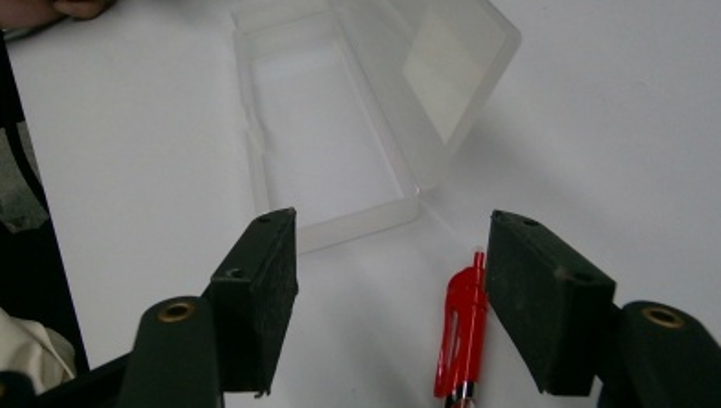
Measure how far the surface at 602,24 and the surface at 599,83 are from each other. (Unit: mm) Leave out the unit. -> 58
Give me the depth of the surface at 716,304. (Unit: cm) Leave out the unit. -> 14.9
